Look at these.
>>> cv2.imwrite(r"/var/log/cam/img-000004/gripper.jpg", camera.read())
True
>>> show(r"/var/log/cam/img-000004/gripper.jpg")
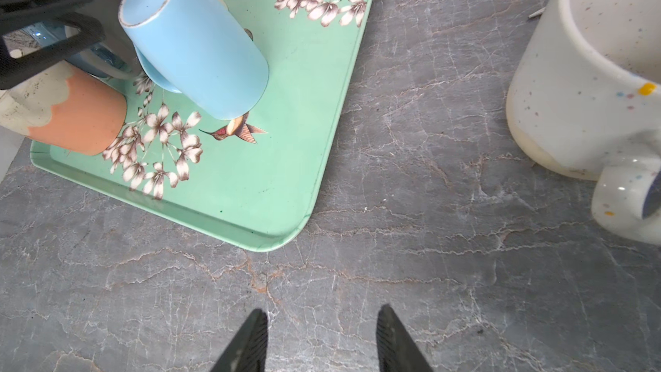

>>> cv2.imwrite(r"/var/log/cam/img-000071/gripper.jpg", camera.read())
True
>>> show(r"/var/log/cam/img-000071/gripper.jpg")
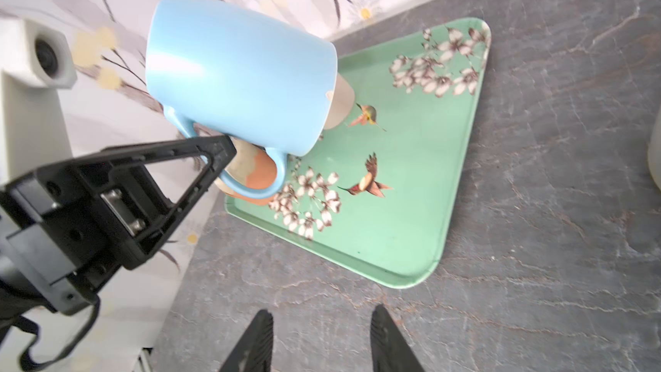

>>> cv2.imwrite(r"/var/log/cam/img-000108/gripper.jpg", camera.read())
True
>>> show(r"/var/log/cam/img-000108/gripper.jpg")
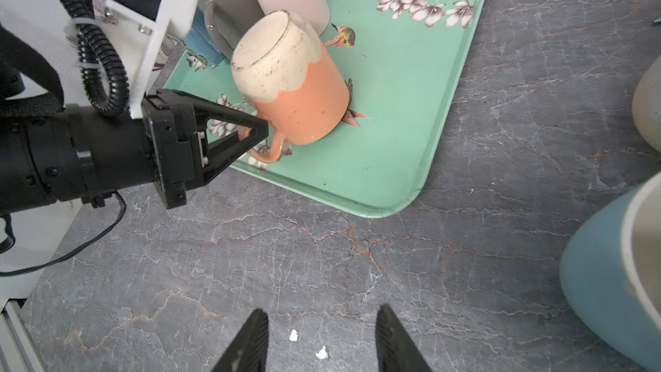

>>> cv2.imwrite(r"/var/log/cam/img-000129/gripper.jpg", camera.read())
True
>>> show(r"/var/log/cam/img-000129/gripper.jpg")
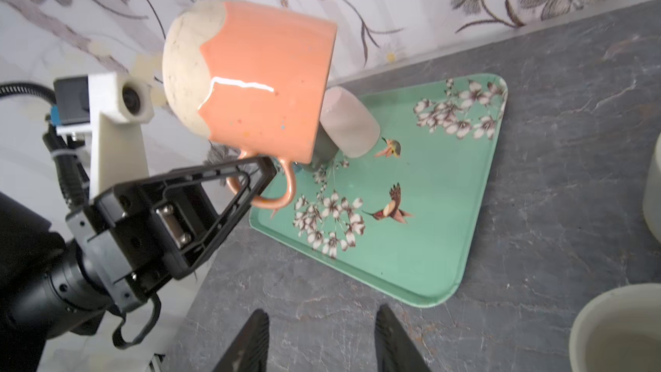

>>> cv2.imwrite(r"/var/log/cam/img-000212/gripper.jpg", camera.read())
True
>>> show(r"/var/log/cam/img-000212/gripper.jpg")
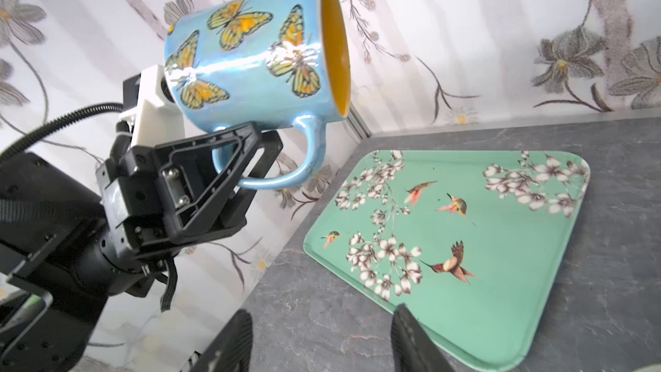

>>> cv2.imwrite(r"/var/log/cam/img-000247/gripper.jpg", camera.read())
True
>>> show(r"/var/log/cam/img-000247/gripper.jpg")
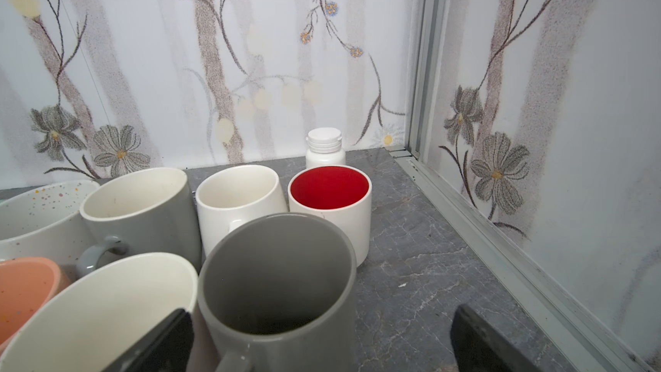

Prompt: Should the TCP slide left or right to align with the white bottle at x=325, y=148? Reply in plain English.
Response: That's right.

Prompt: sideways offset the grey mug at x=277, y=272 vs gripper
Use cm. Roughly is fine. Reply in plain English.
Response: Roughly 3 cm to the left.

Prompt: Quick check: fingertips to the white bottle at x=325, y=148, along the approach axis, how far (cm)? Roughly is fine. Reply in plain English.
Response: Approx. 22 cm.

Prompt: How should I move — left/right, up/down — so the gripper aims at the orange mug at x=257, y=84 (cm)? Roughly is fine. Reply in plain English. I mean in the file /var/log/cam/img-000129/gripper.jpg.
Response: 3 cm to the left and 6 cm up, roughly.

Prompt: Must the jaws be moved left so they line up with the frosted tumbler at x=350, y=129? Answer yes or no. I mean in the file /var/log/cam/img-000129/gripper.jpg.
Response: No.

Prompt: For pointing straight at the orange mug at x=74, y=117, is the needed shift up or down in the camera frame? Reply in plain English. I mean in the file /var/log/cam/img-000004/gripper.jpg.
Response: Shift up, then it points at the orange mug at x=74, y=117.

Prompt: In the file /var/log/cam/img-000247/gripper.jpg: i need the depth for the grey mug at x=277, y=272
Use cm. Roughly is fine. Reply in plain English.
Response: 18 cm from the camera.

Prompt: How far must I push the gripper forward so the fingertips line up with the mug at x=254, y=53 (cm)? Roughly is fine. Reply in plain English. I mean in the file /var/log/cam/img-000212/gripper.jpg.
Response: Close to 10 cm.

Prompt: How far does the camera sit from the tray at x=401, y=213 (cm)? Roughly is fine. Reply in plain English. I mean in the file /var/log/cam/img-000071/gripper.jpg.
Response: Approximately 29 cm.

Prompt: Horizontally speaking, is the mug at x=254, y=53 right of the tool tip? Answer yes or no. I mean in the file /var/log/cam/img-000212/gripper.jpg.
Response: No.

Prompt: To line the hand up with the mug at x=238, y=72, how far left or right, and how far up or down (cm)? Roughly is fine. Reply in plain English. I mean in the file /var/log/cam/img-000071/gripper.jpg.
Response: Jog 4 cm to the left and 7 cm up.

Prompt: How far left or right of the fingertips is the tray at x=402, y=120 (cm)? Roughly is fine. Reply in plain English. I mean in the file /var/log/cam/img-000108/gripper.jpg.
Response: I'd say 9 cm to the right.

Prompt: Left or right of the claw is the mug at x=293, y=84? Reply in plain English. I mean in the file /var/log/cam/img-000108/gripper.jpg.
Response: Going by the photo, left.

